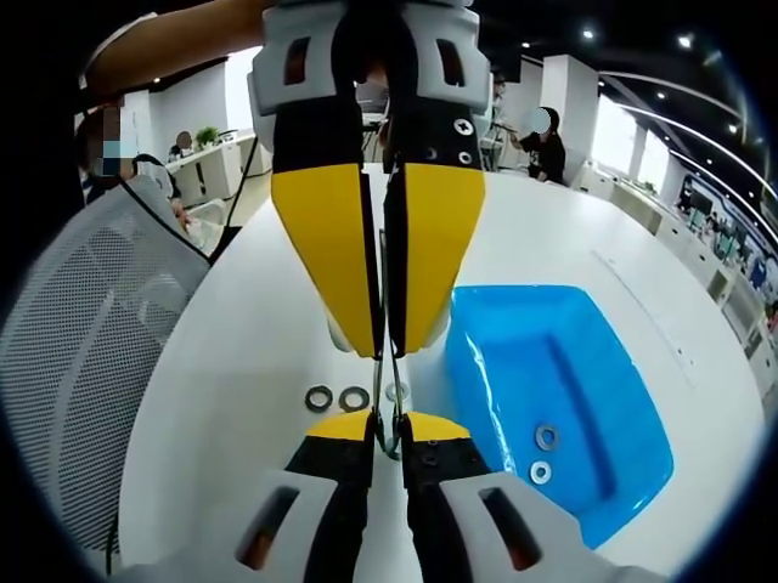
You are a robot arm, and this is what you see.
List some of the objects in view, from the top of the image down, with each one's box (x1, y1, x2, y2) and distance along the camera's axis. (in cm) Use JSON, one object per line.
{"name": "green potted plant", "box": [196, 126, 219, 151], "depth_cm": 228.4}
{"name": "metal washer", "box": [530, 460, 552, 485], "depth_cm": 11.0}

